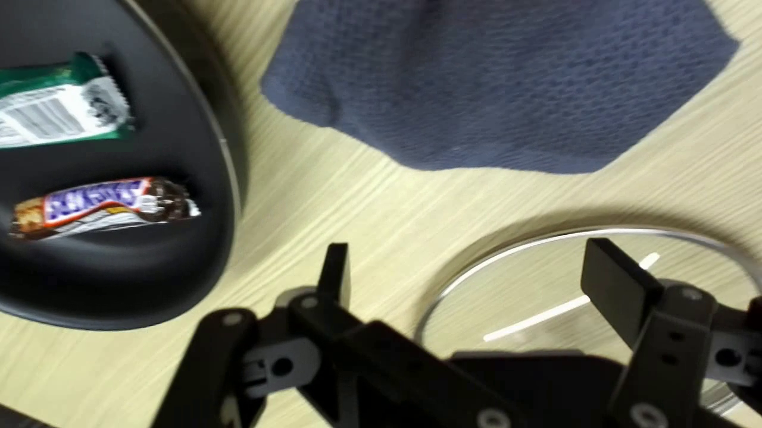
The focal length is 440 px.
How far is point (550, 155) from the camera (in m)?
0.24
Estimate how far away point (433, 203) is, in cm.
29.6
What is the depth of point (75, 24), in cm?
24.8
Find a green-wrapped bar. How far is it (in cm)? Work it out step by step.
Position in the image: (65, 112)
Endpoints: (59, 64), (67, 142)
Apparent span = sqrt((67 - 59)^2 + (142 - 64)^2) = 78 px
True span: about 4.6 cm
Distance from the camera = focal length * true span / apparent span = 440 * 4.6 / 78 = 25.9 cm
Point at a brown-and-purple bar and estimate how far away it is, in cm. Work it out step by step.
Position in the image: (99, 205)
Endpoints: (12, 218), (189, 195)
Apparent span = sqrt((189 - 12)^2 + (218 - 195)^2) = 178 px
True span: about 12.9 cm
Distance from the camera = focal length * true span / apparent span = 440 * 12.9 / 178 = 31.9 cm
